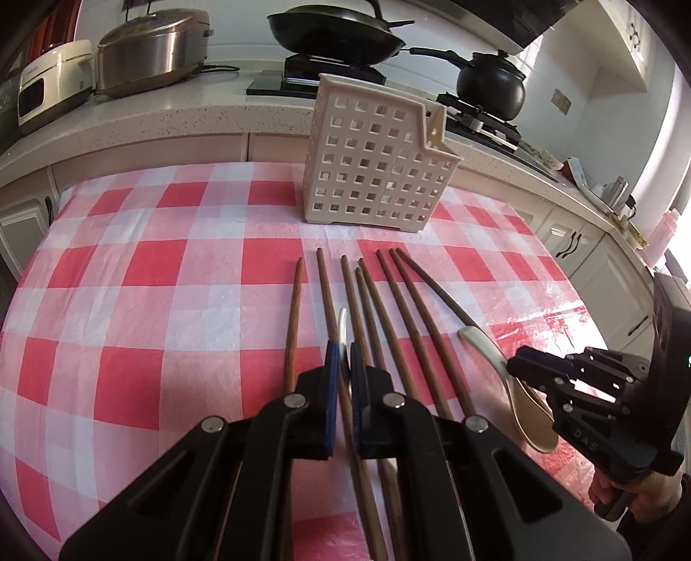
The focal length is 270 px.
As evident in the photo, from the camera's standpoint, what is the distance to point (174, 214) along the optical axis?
0.241m

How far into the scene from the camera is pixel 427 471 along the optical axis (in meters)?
0.049

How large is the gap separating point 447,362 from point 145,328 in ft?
0.773

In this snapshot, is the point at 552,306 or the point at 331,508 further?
the point at 552,306

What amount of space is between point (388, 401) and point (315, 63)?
22.20 inches

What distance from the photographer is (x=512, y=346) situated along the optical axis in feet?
0.742

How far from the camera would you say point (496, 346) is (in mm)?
206

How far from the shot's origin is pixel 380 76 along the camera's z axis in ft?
1.412

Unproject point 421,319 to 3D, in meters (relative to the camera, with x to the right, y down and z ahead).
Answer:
(0.067, 0.031, 0.223)

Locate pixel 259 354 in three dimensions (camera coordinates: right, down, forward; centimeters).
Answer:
(-5.7, 4.7, 17.1)

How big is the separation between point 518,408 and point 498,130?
0.712m

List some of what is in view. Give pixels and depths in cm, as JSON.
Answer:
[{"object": "basket", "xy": [371, 160], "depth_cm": 22.6}]

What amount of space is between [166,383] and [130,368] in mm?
32

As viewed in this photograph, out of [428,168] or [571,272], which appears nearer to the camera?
[428,168]

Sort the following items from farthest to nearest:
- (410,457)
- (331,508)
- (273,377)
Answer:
(273,377) → (331,508) → (410,457)

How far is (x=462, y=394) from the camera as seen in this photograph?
179 millimetres

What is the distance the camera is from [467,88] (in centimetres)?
53.3

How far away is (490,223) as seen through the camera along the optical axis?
1.293 feet
